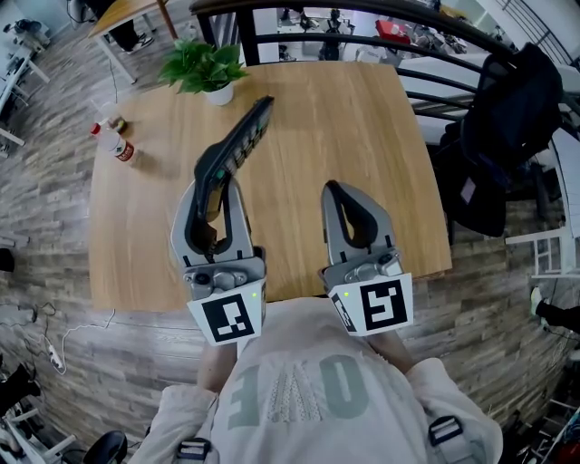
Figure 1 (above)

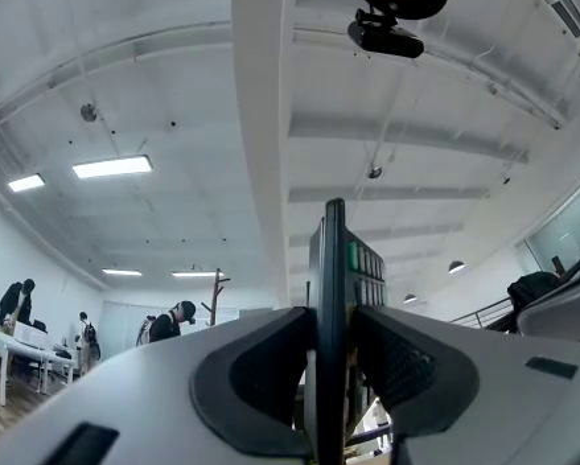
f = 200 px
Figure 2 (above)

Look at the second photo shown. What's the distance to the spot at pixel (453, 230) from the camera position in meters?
5.39 m

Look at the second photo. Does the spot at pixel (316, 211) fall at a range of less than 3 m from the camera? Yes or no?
no

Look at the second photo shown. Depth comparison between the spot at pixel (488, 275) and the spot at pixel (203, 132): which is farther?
the spot at pixel (488, 275)

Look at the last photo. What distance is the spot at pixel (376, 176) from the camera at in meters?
2.33 m

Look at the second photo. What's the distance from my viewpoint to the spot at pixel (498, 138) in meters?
2.44 m

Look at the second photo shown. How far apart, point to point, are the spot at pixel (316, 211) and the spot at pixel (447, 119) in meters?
3.11 m

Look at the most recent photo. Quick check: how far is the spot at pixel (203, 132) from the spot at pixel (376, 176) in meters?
2.51 m

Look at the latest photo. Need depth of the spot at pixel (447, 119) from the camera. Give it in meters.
2.31 m

